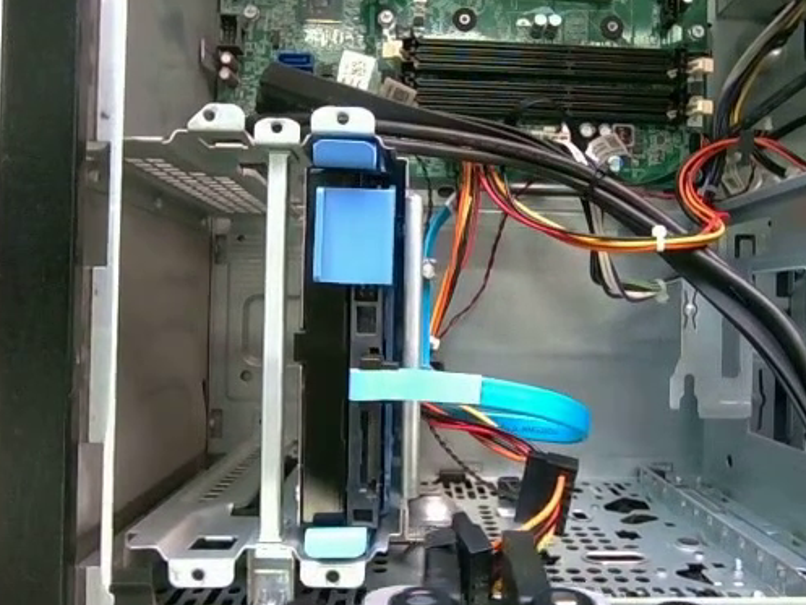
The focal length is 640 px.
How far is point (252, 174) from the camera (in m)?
0.22
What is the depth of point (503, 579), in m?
0.14
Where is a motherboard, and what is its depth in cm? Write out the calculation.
Position in the image: (524, 15)
Opposite edges: (221, 40), (706, 46)
Size in the image = sqrt((706 - 221)**2 + (46 - 40)**2) = 485 px
Real size ~ 24.2 cm
Depth = focal length * real size / size in the image = 640 * 24.2 / 485 = 31.9 cm
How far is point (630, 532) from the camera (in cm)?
25.4
